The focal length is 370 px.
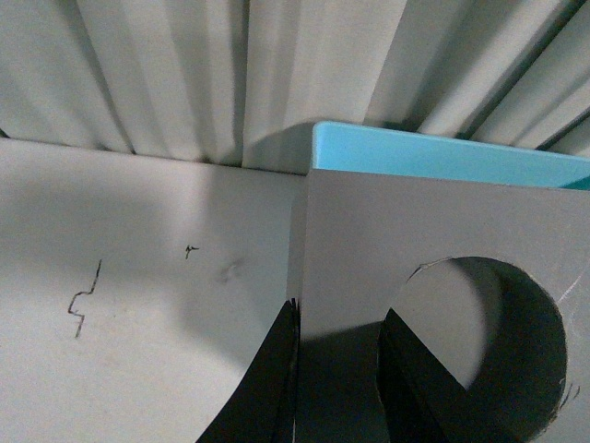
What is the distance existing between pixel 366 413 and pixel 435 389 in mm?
24

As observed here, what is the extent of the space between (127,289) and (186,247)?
2.61 inches

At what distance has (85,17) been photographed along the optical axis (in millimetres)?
263

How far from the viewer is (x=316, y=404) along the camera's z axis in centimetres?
8.5

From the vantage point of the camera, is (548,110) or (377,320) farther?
(548,110)

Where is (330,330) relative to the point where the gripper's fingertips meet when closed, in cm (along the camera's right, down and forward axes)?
(-0.1, 0.3, -1.5)

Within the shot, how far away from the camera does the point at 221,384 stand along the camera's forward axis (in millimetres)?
305

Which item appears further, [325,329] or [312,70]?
[312,70]

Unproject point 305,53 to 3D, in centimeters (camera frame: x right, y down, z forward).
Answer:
(0.8, -13.3, 28.1)

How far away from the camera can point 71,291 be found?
0.33 metres

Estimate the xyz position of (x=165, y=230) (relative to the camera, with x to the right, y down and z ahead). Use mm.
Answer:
(-133, 3, 376)

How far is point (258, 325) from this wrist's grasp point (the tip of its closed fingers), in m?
0.25

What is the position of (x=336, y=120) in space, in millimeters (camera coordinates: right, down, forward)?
(39, -102, 351)

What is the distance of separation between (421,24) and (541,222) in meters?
0.24

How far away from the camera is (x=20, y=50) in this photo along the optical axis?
0.30 metres

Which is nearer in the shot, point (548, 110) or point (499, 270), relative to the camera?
point (499, 270)

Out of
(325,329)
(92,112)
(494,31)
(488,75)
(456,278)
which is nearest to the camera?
(325,329)

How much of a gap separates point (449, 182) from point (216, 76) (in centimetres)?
27.0

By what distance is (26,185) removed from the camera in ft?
1.25

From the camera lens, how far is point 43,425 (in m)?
0.27

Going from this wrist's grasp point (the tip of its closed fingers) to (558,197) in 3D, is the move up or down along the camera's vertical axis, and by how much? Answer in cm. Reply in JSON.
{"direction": "up", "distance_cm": 2.9}

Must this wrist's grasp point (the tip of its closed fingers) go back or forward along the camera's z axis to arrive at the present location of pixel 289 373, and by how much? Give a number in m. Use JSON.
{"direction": "back", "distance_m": 0.029}

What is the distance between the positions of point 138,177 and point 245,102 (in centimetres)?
15.7

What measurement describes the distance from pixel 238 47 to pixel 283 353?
10.84 inches

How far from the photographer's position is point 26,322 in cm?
31.1

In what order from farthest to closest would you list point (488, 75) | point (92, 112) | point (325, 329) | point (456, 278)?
1. point (92, 112)
2. point (488, 75)
3. point (456, 278)
4. point (325, 329)

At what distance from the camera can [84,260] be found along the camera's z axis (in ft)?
1.14
